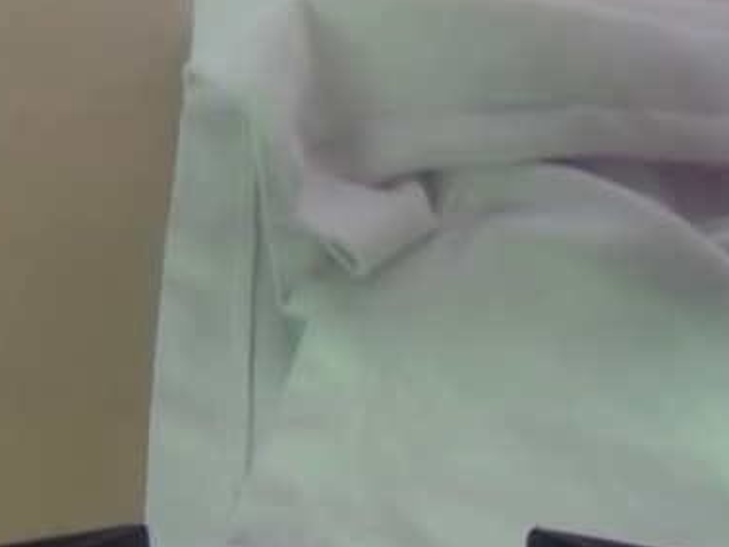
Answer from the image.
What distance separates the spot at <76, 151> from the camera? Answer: Approx. 21.8cm.
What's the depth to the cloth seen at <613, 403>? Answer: Approx. 18.9cm.
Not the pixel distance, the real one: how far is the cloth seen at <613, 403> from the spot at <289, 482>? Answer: Approx. 9.9cm.
